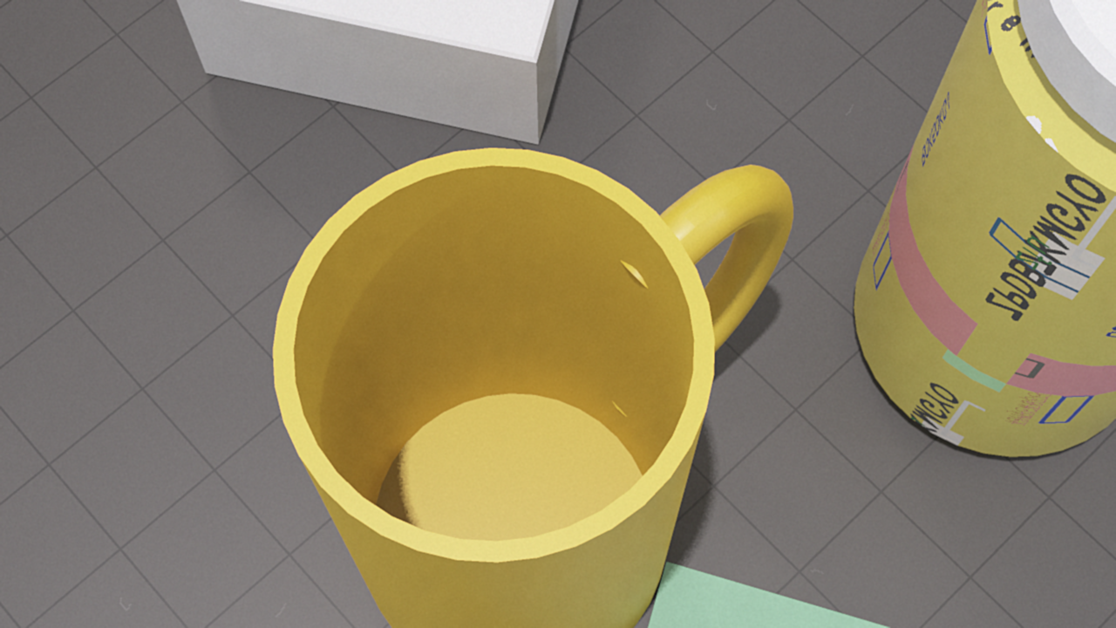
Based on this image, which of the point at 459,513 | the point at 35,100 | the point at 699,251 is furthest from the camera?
the point at 35,100

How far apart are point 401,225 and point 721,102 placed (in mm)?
144

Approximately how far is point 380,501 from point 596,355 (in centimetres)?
6.3

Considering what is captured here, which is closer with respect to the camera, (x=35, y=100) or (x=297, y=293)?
(x=297, y=293)

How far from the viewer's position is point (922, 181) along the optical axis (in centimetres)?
28.9

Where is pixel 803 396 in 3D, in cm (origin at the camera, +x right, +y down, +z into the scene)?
(5.4, 1.8, 35.3)

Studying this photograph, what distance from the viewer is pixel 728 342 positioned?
0.358 meters

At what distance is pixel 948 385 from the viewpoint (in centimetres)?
32.1

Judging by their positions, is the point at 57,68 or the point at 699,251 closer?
the point at 699,251

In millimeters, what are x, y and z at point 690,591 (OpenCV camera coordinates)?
(27, 58, 330)

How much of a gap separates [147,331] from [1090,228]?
0.685ft

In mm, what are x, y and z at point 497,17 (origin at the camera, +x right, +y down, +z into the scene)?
(-13, -64, 345)

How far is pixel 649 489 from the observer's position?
0.229 m

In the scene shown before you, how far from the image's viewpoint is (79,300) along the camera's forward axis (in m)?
0.362

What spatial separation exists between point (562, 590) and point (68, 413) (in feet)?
0.492

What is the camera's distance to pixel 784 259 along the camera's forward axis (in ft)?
1.200

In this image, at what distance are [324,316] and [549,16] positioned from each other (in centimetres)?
11.7

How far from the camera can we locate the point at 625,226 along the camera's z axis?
25.0 centimetres

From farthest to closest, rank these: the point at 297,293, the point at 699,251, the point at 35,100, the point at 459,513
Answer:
the point at 35,100
the point at 459,513
the point at 699,251
the point at 297,293

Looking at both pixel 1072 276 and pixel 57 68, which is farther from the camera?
pixel 57 68

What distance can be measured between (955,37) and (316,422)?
0.206m

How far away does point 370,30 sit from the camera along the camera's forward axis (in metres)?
0.346

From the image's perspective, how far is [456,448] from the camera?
345 mm
